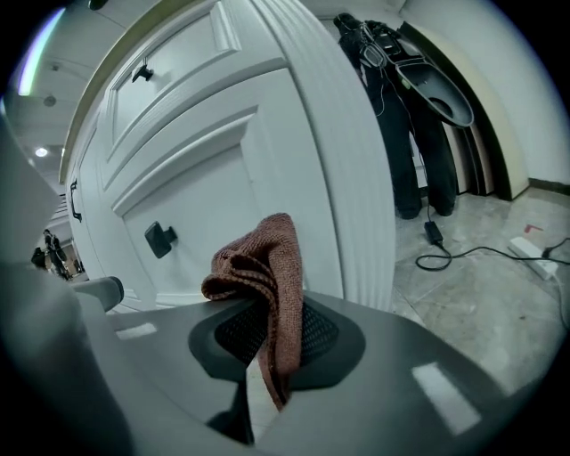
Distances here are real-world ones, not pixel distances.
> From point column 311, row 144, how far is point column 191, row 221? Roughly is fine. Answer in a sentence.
As the crow flies, point column 311, row 144 to point column 191, row 221 is 11 cm.
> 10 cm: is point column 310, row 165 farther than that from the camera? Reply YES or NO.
NO
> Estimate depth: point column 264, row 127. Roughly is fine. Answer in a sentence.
Along the camera's viewing axis, point column 264, row 127 is 8 cm out.
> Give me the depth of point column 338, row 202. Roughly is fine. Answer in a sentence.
The camera sees point column 338, row 202 at a depth of 9 cm.
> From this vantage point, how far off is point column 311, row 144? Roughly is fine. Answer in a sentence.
Relative to the camera, point column 311, row 144 sits at a depth of 8 cm.
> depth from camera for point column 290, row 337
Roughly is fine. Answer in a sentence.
Point column 290, row 337 is at a depth of 7 cm.
